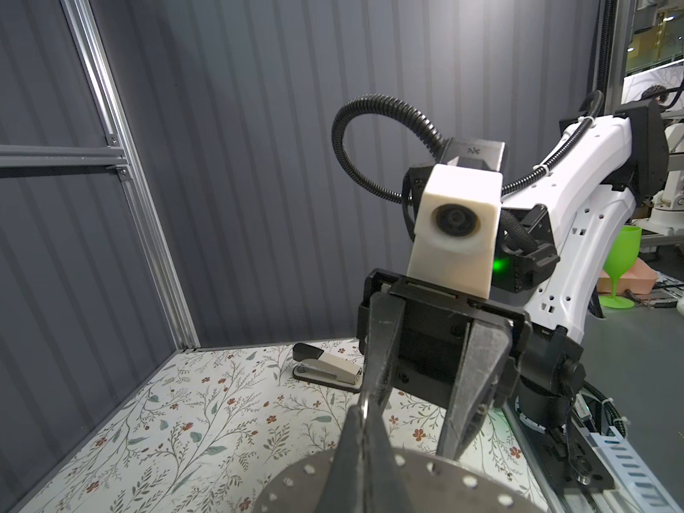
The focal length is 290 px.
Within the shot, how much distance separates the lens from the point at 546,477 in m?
0.34

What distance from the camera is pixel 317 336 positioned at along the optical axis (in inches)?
30.67

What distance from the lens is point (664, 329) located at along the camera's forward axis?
53.2 centimetres

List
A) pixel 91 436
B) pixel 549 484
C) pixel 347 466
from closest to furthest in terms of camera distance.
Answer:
1. pixel 347 466
2. pixel 549 484
3. pixel 91 436

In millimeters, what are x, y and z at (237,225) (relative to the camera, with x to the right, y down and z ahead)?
(-249, -70, 714)

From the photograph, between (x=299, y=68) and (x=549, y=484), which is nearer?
(x=549, y=484)

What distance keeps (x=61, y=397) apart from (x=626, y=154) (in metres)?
0.91

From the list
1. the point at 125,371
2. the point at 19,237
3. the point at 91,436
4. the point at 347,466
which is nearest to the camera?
the point at 347,466

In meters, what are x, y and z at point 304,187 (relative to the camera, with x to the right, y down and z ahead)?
(-0.083, -0.146, 0.666)

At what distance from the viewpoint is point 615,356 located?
49.2 cm

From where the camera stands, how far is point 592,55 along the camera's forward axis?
1.722 ft

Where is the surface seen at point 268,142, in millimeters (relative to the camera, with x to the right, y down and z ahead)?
(-158, -235, 646)

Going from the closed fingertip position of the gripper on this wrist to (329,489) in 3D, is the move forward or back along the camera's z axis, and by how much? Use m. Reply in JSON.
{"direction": "back", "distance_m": 0.030}

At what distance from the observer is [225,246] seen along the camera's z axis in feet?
2.41

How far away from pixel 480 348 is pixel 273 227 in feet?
2.03

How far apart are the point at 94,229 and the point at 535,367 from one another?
810mm

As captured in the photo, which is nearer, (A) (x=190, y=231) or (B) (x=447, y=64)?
(B) (x=447, y=64)

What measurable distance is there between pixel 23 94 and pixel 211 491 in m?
0.66

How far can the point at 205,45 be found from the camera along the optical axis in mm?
607

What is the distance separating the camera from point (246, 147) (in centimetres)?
65.5

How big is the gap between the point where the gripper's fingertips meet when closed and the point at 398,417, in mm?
423

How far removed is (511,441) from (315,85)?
2.223ft

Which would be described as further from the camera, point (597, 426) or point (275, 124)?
point (275, 124)

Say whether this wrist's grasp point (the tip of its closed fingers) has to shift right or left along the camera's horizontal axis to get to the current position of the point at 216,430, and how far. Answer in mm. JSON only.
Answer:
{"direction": "left", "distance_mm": 217}

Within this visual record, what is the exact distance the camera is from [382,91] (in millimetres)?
588

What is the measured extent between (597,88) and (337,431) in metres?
0.77

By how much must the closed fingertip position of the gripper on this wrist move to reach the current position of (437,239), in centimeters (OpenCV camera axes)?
(4.3, -5.9, 5.0)
